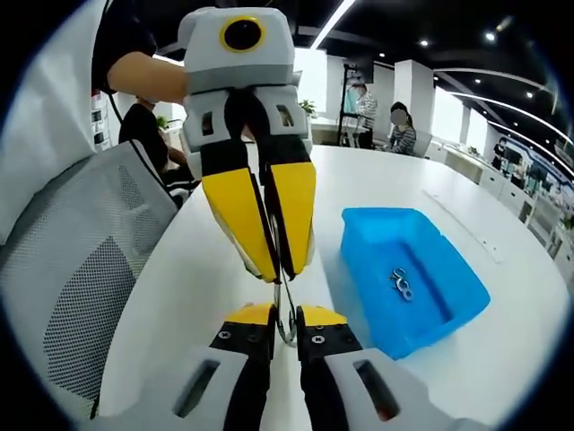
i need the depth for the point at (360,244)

Maybe 16.8 cm.

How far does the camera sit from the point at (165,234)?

Close to 24.2 cm.

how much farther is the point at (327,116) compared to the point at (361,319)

377.3 cm.

